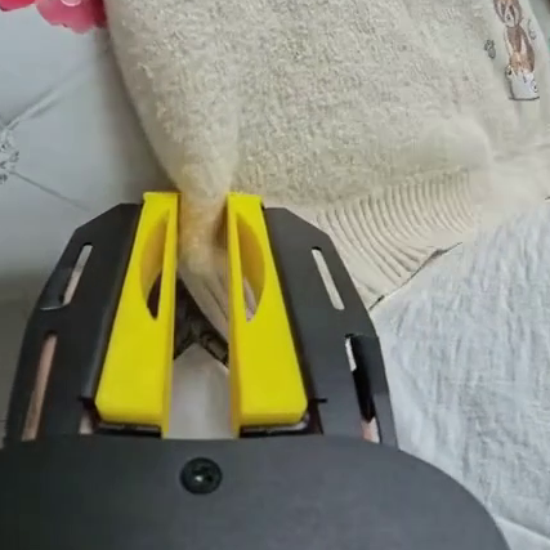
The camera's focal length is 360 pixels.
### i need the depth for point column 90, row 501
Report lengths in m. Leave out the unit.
0.047

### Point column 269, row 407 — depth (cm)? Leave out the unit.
7.1

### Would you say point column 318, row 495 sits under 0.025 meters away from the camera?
no

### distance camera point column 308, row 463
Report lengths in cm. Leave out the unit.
5.8

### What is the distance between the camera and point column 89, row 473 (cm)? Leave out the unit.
5.0

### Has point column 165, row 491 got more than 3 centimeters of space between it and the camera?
yes

